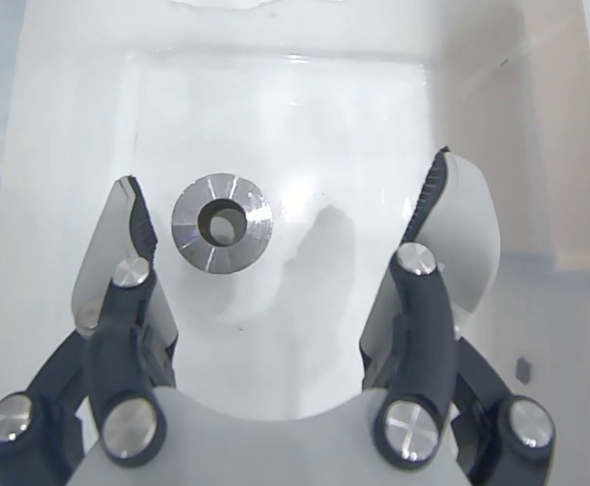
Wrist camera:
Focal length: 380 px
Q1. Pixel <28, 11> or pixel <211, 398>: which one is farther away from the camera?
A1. pixel <211, 398>

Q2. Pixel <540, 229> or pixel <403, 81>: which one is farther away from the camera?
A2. pixel <403, 81>

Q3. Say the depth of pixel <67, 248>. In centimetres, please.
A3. 18

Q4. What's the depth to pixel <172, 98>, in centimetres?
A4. 19

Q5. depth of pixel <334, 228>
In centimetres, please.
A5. 20

